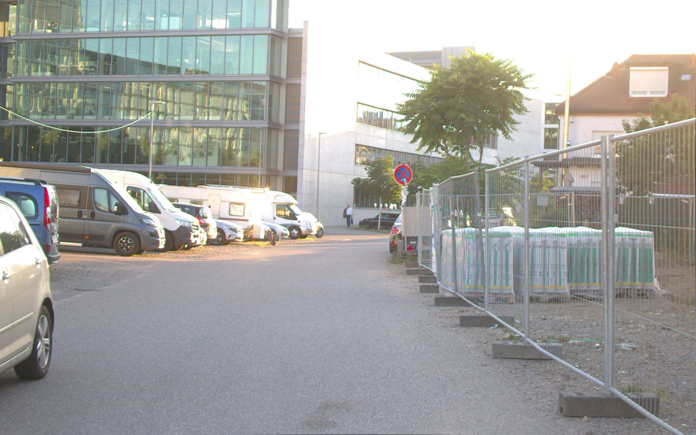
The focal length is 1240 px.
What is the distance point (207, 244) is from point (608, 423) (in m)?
35.4

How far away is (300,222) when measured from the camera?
227ft

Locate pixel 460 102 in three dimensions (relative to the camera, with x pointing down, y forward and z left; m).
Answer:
(-3.29, 37.22, -3.43)

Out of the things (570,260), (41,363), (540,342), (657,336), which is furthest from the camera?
(570,260)

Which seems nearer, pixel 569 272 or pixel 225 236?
pixel 569 272

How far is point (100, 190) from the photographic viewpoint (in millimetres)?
36565

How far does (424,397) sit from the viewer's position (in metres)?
9.75

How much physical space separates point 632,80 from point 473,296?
4072 centimetres

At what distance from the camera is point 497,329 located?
1560 cm

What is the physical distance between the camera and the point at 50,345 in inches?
405

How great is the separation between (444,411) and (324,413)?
0.89 meters

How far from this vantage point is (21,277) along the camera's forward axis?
30.5 ft

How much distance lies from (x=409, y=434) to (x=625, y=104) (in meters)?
48.5

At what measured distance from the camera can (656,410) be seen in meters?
8.38

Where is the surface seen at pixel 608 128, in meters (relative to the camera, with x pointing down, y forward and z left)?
(-3.72, 55.26, -11.70)

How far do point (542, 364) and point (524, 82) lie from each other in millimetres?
25958

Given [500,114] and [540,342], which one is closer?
[540,342]

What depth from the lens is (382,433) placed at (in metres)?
8.34

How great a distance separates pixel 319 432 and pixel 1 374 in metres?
2.34

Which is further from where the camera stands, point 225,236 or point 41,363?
point 225,236

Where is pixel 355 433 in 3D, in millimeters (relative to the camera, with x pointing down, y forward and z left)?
(1453, 8268, -62)

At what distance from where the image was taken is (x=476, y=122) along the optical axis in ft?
121

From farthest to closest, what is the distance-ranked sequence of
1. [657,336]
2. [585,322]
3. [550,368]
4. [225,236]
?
1. [225,236]
2. [585,322]
3. [657,336]
4. [550,368]
